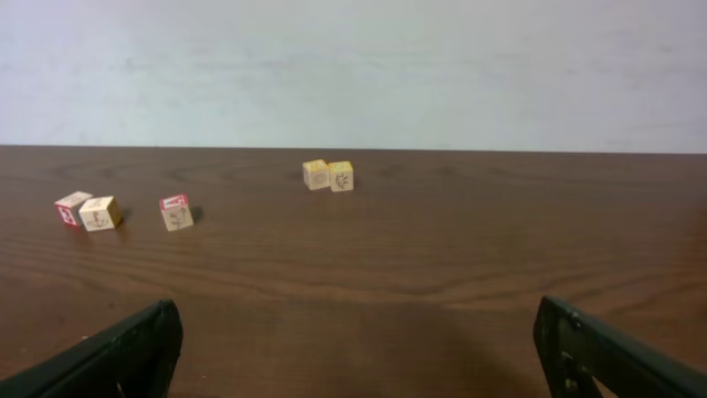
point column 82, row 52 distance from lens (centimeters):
56.7
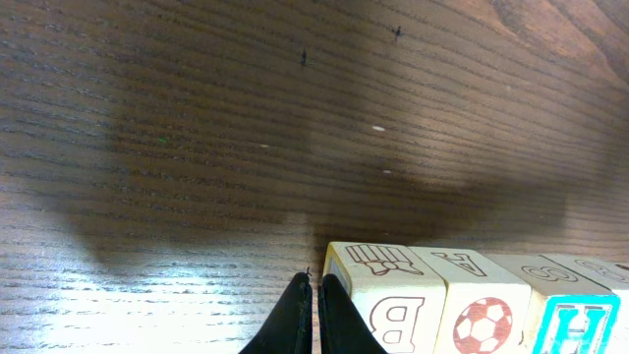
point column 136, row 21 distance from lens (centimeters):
8.7
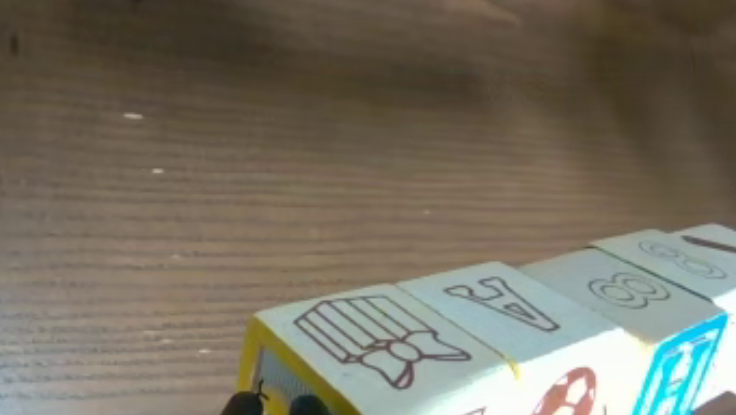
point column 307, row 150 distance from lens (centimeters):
24.0
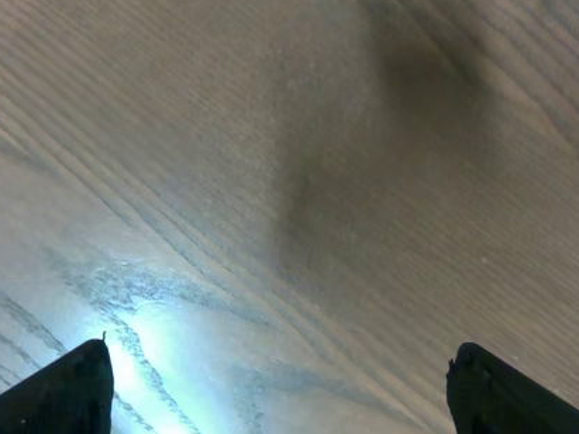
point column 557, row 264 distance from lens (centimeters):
27.1
